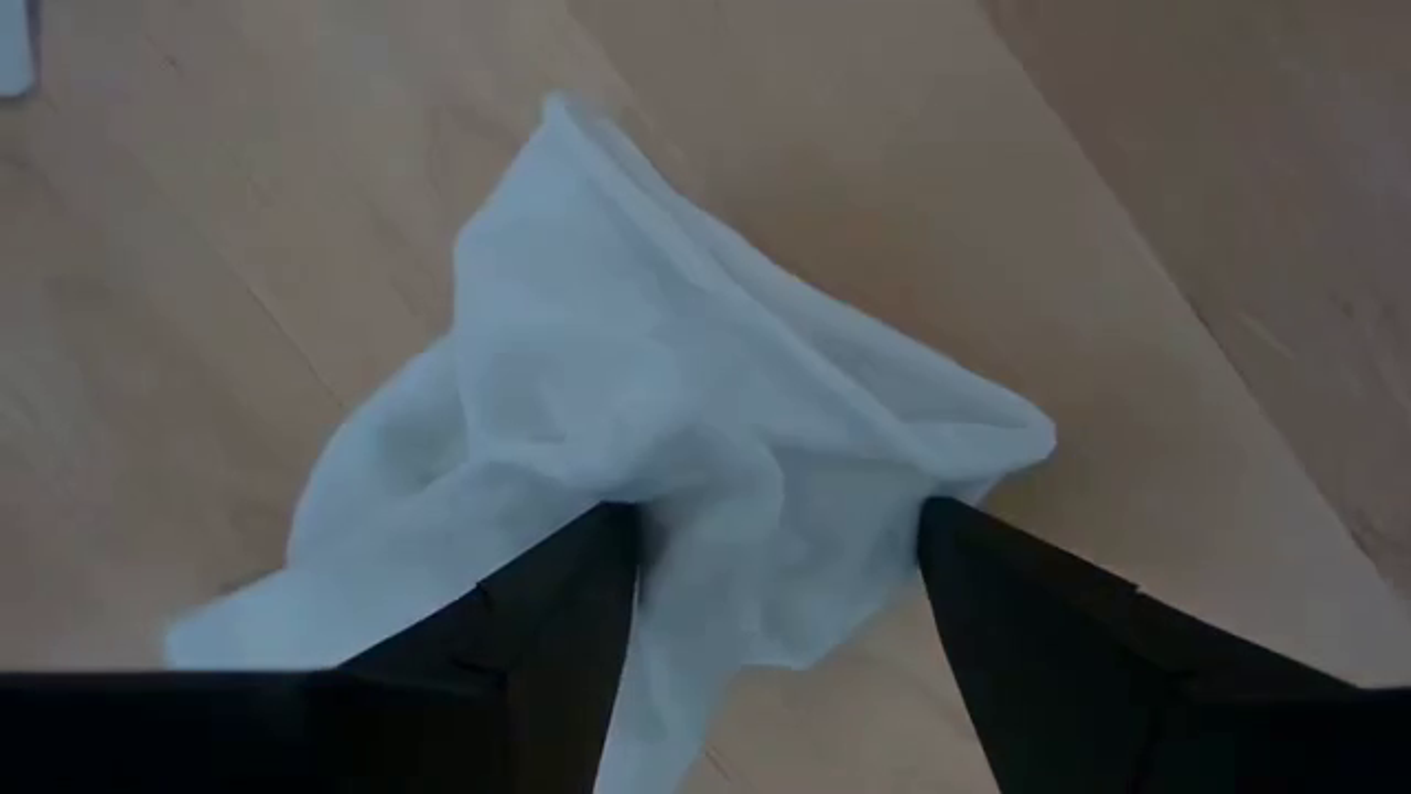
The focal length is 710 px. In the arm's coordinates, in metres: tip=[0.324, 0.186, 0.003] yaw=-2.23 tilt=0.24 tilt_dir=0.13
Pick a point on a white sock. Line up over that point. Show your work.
White sock: pixel (660, 420)
Spot straight below the gripper: (785, 514)
Offset right in the picture ≈ -0.019 m
Offset up in the picture ≈ 0.016 m
Picture right, in the arm's axes = (cos(yaw), sin(yaw)) = (cos(-2.23), sin(-2.23)) = (-0.612, -0.790)
Picture up, in the arm's axes = (-sin(yaw), cos(yaw)) = (0.790, -0.612)
Move = offset right · picture right + offset up · picture up = -0.019 · (-0.612, -0.790) + 0.016 · (0.790, -0.612) = (0.024, 0.005) m
Target = tip + move = (0.324, 0.186) + (0.024, 0.005) = (0.348, 0.191) m
Length of the move = √(0.024² + 0.005²) = 0.025 m
Lined up to begin with (within 0.02 m)? 0.025 ≥ 0.02, so no
